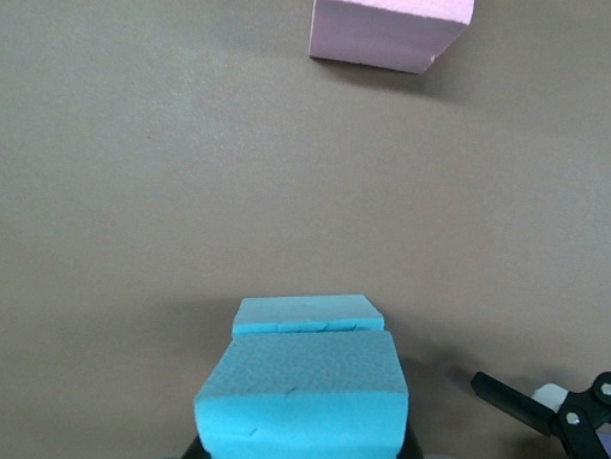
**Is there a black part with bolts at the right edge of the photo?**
Yes, there is.

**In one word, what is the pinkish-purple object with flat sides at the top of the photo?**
Block

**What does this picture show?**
Coloured blocks and some black mechanical parts are seen against a plain greyish-brown surface.

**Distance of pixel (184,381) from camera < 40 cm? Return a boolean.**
true

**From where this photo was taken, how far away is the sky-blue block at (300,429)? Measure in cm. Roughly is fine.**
12 cm

